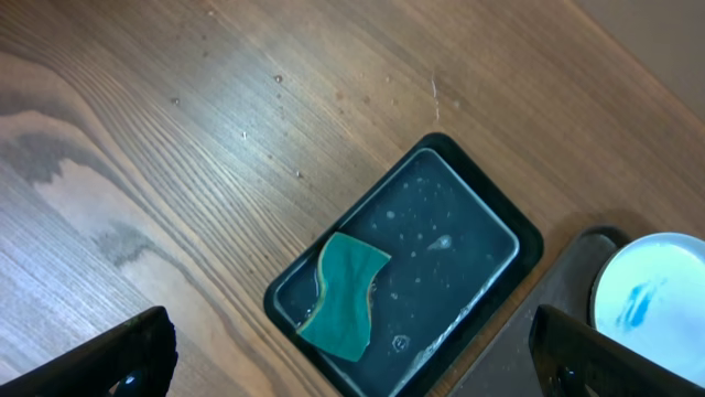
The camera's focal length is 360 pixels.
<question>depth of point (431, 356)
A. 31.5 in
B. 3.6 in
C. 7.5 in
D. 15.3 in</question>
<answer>D. 15.3 in</answer>
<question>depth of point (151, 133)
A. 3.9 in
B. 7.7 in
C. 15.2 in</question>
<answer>C. 15.2 in</answer>
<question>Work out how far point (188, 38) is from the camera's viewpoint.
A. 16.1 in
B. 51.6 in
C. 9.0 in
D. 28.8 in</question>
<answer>A. 16.1 in</answer>
